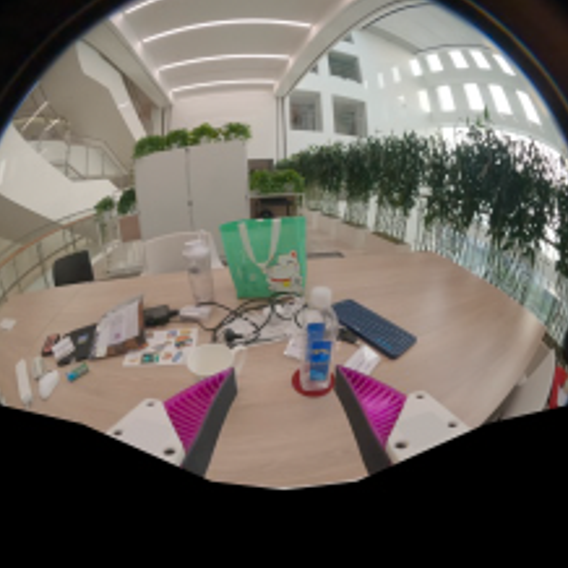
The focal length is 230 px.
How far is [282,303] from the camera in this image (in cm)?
70.1

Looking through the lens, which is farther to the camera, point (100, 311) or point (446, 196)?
point (446, 196)

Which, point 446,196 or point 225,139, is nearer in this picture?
point 446,196

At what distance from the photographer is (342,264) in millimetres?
1074

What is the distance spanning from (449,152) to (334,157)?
2.380m

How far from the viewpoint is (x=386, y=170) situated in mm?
2599

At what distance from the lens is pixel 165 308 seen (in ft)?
2.182

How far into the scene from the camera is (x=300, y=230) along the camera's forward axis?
704 mm

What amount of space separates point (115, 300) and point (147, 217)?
2.413 meters

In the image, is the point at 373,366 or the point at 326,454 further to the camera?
the point at 373,366

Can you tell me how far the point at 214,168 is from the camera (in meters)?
2.592

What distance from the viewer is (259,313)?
0.681 m

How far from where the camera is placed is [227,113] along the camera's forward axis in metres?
6.173

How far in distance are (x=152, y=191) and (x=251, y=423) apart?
10.216ft

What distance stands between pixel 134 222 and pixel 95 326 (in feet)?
9.053

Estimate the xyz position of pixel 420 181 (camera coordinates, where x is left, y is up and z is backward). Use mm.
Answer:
(-1703, 1282, -2240)

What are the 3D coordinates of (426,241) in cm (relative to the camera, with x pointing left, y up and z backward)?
(-184.9, 55.9, -251.2)

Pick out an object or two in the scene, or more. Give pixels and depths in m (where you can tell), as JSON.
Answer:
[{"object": "green bag", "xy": [261, 251], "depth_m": 0.699}, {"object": "red coaster", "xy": [298, 386], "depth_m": 0.432}, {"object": "blue label", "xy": [316, 353]}, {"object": "white cup", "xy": [212, 360], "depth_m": 0.390}, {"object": "dark blue flat case", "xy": [373, 326], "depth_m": 0.588}, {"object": "wooden table", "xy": [423, 371], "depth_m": 0.428}]
